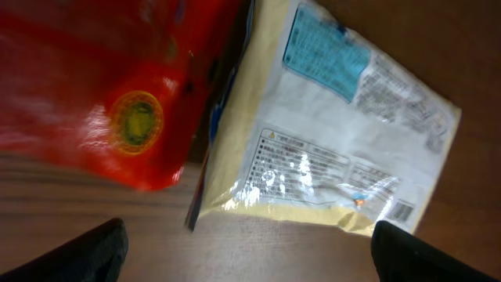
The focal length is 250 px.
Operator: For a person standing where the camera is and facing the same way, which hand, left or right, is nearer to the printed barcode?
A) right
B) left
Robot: A
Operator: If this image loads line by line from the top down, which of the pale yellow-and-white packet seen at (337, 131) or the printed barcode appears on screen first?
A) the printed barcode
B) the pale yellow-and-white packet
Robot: B
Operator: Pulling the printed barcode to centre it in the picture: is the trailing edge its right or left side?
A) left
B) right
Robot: B
